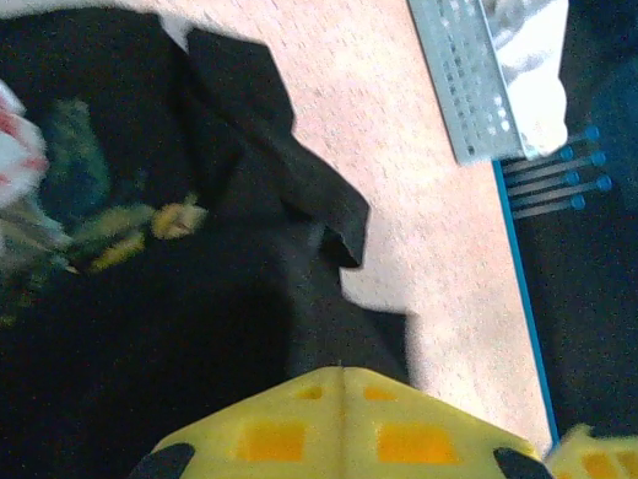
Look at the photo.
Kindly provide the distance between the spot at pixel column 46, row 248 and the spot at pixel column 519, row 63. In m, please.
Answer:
0.558 metres.
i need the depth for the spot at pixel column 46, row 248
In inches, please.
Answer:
5.9 inches.
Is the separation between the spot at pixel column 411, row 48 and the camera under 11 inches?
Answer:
No.
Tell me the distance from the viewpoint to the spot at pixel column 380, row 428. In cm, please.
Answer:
7.0 centimetres.
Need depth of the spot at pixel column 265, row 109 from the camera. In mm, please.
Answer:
270 millimetres.
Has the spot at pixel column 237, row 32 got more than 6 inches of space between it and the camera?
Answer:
Yes.
